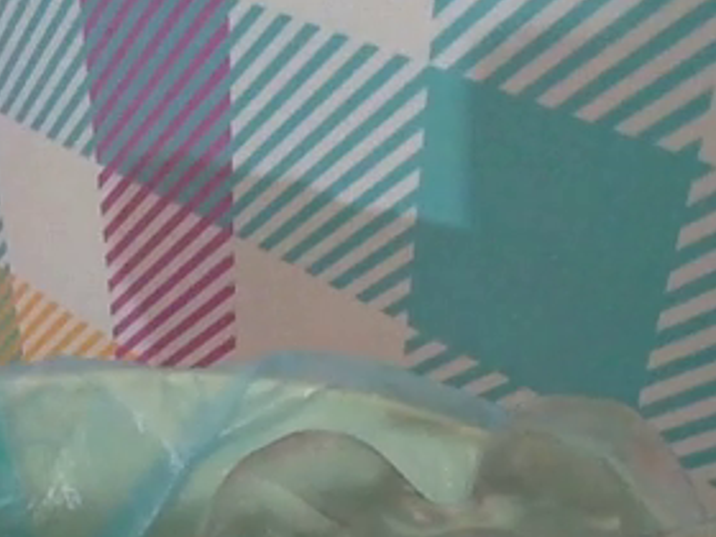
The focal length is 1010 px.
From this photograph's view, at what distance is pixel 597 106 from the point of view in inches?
10.25

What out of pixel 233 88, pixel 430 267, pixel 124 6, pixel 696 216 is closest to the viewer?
pixel 696 216

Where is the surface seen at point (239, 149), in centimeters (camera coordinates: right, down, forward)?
(-4.1, -4.1, 37.1)

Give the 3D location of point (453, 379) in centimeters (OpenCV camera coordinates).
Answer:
(3.2, 3.7, 32.9)

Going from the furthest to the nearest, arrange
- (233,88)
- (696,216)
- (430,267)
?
(233,88) > (430,267) > (696,216)

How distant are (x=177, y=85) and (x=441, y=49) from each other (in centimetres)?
12.8

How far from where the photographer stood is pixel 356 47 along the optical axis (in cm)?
31.5

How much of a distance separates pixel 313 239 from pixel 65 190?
0.160 meters

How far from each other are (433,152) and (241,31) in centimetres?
8.7

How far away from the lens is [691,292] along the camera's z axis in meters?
0.255

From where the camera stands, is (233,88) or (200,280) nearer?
(233,88)

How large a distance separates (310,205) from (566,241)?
0.105m

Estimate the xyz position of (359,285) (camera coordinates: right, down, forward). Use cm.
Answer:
(0.1, 0.6, 34.8)

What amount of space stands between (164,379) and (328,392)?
0.116 feet

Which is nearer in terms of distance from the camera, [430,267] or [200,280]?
[430,267]

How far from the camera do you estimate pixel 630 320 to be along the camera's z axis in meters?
0.272

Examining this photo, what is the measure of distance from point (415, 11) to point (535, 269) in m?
0.081

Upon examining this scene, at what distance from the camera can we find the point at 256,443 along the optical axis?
22.0 centimetres

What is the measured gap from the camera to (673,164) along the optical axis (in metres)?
0.249

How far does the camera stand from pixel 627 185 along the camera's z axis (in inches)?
10.25

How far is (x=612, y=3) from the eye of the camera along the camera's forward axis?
9.80 inches

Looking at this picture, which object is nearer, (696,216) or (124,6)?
(696,216)

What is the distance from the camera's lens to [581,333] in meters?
0.285
